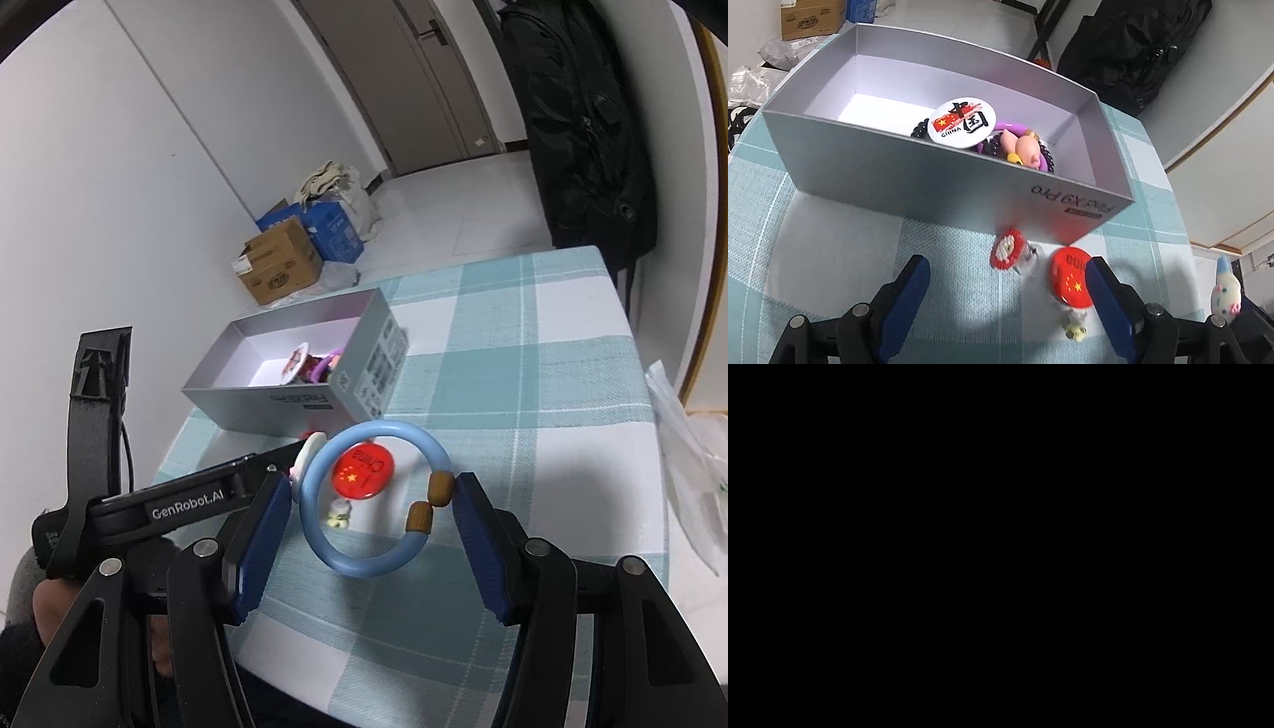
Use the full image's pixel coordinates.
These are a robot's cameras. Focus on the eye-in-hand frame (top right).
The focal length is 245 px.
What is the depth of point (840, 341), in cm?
5.1
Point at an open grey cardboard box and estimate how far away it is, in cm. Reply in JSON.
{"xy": [936, 182], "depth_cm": 9.8}
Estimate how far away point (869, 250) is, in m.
0.11
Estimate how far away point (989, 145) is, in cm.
15.1
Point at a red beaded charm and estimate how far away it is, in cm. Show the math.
Pixel: (1007, 253)
Opposite edges: (995, 269), (1020, 231)
Size in pixels = √((1020 − 995)² + (269 − 231)²) = 45 px
Actual size ≈ 2.4 cm
Depth = focal length × actual size / size in pixels = 245 × 2.4 / 45 = 13.1 cm
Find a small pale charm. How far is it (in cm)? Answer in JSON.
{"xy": [1076, 327], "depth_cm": 12.4}
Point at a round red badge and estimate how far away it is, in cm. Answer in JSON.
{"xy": [1070, 283], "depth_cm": 13.6}
